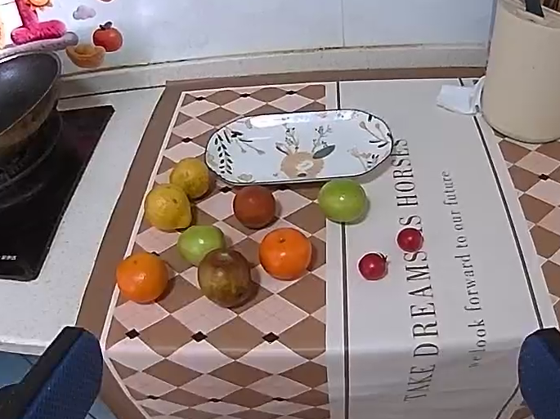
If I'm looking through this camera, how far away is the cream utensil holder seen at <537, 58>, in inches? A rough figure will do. Estimated at 26 in.
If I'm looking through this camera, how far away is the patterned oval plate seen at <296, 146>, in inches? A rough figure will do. Estimated at 31 in.
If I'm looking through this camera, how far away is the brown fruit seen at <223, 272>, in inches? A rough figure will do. Estimated at 22 in.
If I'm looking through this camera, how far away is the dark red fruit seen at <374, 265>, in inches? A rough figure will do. Estimated at 23 in.
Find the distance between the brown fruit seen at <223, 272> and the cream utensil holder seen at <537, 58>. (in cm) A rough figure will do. They're about 52 cm apart.
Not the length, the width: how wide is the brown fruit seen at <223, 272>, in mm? Looks like 61 mm.
